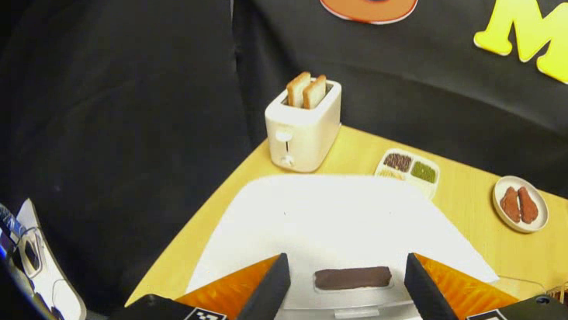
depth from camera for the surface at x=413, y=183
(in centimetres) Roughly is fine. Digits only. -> 51
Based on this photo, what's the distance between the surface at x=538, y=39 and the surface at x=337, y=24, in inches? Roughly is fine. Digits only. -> 22
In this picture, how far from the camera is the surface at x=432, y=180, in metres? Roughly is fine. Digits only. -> 0.52
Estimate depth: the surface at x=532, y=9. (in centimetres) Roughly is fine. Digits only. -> 26
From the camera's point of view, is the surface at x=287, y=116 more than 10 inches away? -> yep
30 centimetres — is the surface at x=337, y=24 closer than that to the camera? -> nope
